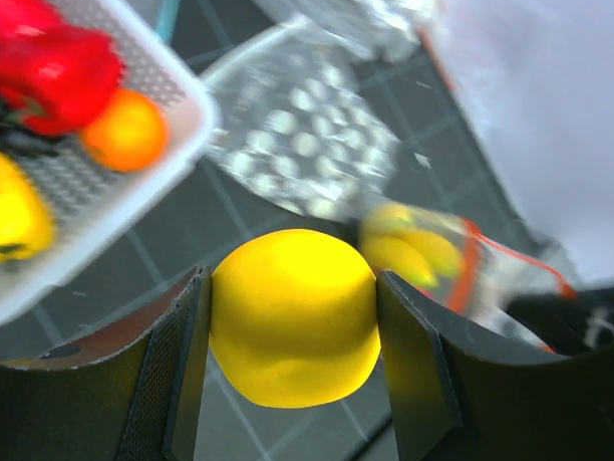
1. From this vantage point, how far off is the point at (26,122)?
31.2 cm
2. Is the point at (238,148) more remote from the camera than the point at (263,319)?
yes
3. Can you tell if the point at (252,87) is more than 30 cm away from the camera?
yes
